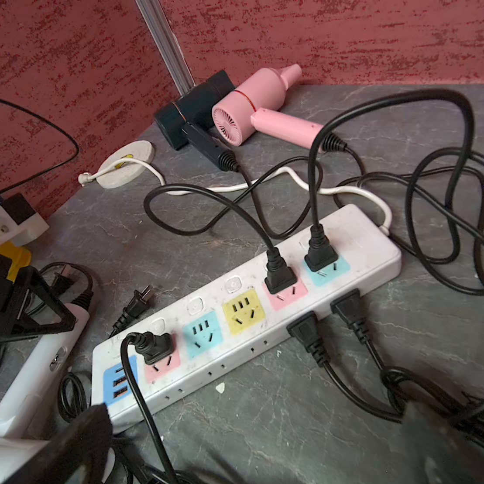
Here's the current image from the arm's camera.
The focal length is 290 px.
lateral delta fingertips to the black plug @ [303, 326]
Give it in cm. Tell me briefly. -> Something like 3.8 centimeters right.
how much distance between gripper fingers and the power strip @ [225, 322]
Give it in cm. Answer in a sentence. -> It's 17.3 centimeters.
Along the approach axis only, how far from the fingertips to the black plug @ [303, 326]? Give it in cm. Answer in a sentence. -> It's 13.5 centimeters.
